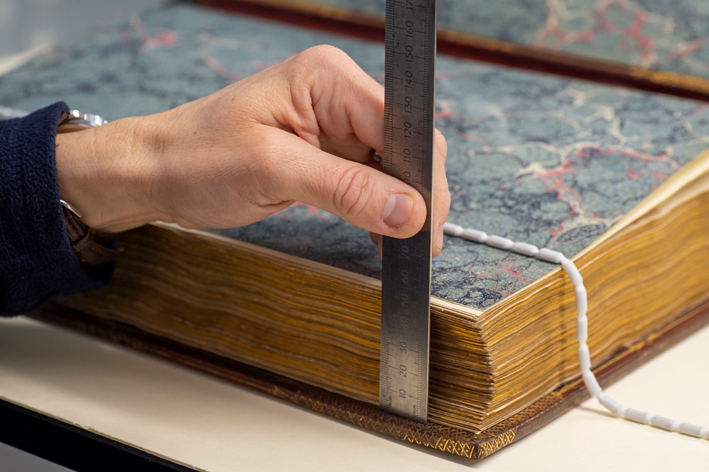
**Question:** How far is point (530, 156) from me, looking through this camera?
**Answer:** 0.676 m

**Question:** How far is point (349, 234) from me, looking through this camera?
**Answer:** 0.610 m

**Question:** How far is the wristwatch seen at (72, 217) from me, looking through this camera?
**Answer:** 0.598 m

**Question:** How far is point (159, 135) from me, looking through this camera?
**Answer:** 0.580 m

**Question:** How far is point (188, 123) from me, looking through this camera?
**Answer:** 0.573 m

